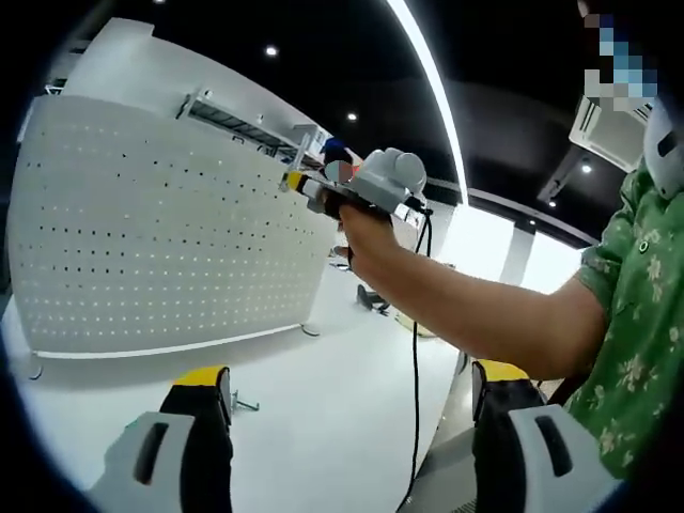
Q1. So how far away from us is the desk @ (321, 428) in this picture?
A: 0.07 m B: 0.12 m C: 0.18 m D: 0.28 m
A1. D: 0.28 m

Q2. Can you estimate how far the spot at (492, 235) is from the desk @ (321, 428)?
A: 5.60 m B: 2.93 m
A2. A: 5.60 m

Q3. Estimate how far from the lens the spot at (492, 235) is.
A: 4.57 m B: 7.16 m C: 11.21 m
A3. A: 4.57 m

